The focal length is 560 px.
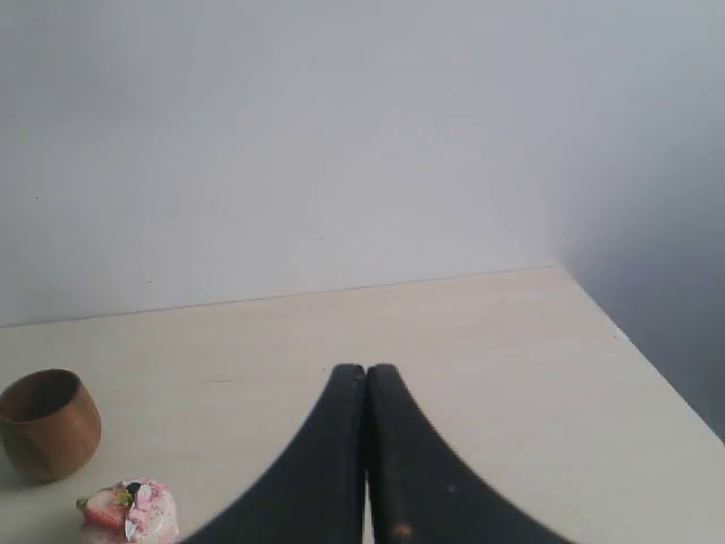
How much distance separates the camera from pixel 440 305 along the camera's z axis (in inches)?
26.95

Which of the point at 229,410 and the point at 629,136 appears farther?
the point at 629,136

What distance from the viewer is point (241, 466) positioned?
1.628 feet

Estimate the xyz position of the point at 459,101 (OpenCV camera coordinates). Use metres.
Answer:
(0.105, -0.159, 0.595)

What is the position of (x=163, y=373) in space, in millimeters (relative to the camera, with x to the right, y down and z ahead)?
(-208, 129, 594)

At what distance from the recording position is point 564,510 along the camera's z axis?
0.457m

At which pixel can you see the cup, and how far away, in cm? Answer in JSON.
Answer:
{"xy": [48, 424], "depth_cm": 44.5}

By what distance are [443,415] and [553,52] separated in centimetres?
38.5

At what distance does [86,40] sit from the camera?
1.671 feet

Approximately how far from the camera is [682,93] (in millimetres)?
632

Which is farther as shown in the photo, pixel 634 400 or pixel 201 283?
pixel 201 283

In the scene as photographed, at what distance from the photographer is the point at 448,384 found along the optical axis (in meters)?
0.575

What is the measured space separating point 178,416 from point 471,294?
1.213 feet

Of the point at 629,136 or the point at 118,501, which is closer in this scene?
the point at 118,501

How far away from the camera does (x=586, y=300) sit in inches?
27.17

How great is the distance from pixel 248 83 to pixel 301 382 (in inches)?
12.06

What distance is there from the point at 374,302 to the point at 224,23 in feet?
1.161

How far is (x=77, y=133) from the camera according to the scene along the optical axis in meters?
0.554
